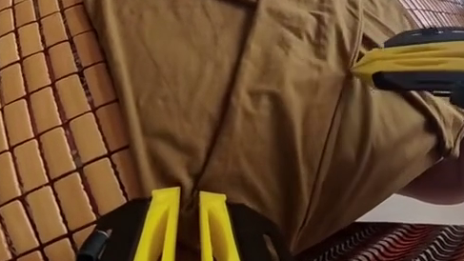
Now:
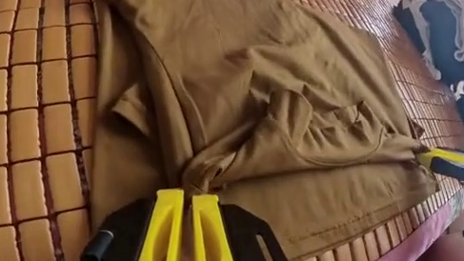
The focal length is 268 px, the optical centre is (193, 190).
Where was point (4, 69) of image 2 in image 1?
[11, 32]
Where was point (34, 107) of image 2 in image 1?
[41, 51]
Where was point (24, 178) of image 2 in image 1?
[40, 102]
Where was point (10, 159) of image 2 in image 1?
[27, 92]
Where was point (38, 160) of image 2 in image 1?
[50, 87]
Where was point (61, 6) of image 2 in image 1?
out of view
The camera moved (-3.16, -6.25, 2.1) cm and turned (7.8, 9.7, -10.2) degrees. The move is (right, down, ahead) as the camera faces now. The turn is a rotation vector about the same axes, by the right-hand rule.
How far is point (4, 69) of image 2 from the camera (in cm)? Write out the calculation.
In image 1: (11, 32)
Lens distortion: too large to triangulate
Depth ≈ 16.6 cm
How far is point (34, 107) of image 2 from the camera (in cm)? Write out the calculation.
In image 1: (41, 51)
Lens distortion: too large to triangulate
Depth ≈ 17.0 cm
